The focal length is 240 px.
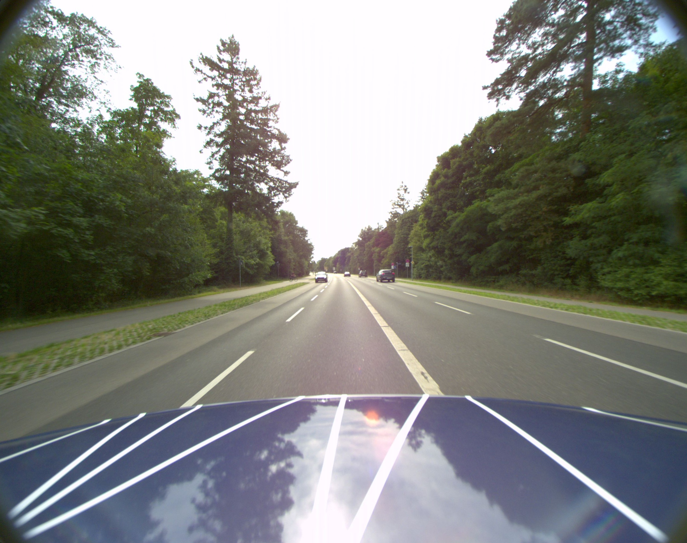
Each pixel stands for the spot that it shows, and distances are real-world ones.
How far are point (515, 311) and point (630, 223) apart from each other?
8.98 m

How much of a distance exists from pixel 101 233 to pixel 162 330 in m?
8.04

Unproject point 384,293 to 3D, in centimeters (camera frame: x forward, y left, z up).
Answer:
(1722, -280, -136)

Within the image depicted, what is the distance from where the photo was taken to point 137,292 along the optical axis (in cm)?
1440

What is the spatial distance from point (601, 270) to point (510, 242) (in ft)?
20.3

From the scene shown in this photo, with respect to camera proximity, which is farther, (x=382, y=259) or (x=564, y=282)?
(x=382, y=259)

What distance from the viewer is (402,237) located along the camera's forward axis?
5445 cm

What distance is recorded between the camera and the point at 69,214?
9.32 meters

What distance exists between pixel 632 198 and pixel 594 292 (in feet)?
16.9

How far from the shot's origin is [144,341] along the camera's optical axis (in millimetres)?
6565

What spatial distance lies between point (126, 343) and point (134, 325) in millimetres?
2652

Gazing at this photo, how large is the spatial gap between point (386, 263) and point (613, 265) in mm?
50147

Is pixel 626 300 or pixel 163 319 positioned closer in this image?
pixel 163 319

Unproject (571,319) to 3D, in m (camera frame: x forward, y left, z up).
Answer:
(7.35, -6.92, -1.36)

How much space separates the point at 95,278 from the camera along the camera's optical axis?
412 inches

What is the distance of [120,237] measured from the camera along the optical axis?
11.1 metres

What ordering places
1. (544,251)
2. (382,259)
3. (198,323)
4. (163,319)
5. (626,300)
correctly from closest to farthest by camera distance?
(198,323) < (163,319) < (626,300) < (544,251) < (382,259)

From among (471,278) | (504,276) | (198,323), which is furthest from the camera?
(471,278)

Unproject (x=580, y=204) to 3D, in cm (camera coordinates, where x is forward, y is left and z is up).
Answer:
(1411, -1377, 406)

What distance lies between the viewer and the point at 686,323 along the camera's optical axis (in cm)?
695

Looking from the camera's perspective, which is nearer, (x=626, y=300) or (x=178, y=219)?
(x=626, y=300)

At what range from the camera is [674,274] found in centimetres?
937

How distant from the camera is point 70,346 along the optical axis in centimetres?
599
